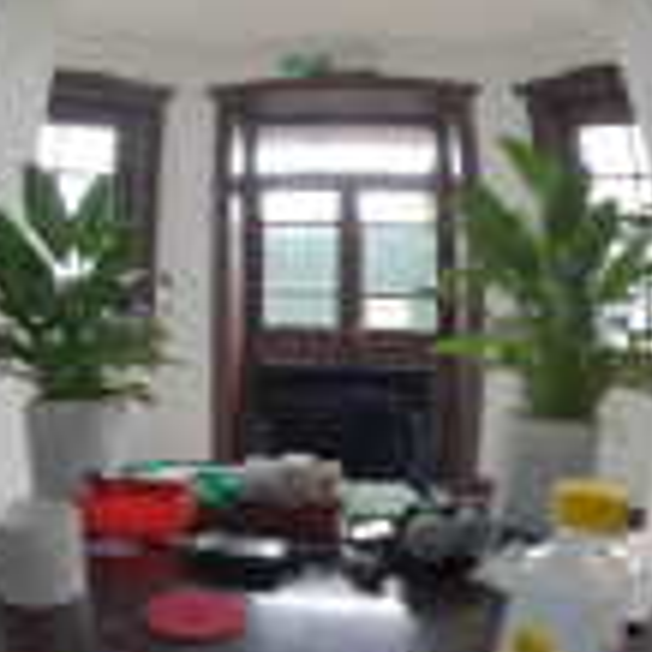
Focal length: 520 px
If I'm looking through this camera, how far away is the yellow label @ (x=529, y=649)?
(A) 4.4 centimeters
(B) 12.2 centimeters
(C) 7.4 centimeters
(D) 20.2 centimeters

D

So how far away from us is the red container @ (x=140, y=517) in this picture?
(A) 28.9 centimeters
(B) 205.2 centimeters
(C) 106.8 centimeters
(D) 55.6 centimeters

D

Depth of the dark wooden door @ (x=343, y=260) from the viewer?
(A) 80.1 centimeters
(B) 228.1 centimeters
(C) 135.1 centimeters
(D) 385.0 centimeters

D

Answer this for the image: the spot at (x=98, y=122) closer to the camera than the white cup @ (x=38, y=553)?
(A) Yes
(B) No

B

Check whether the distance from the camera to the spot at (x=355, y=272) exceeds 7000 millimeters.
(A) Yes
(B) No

B

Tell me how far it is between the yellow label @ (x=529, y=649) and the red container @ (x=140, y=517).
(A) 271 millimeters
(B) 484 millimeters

B

